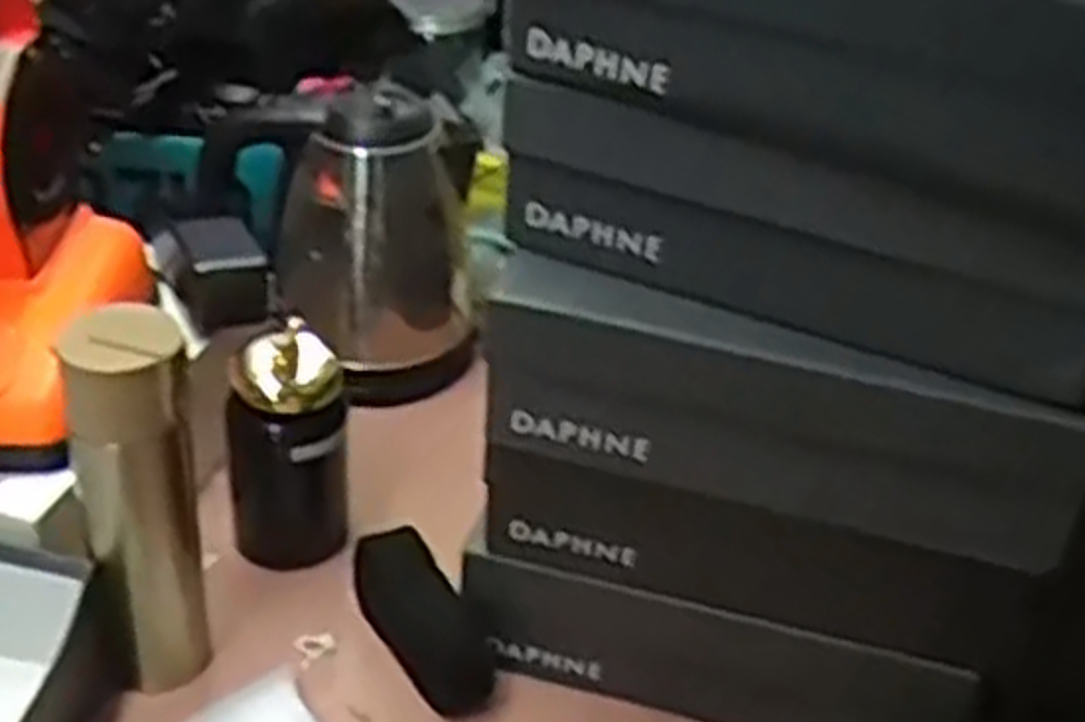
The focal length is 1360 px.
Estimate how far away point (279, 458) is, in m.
0.822
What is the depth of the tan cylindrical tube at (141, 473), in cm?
75.6
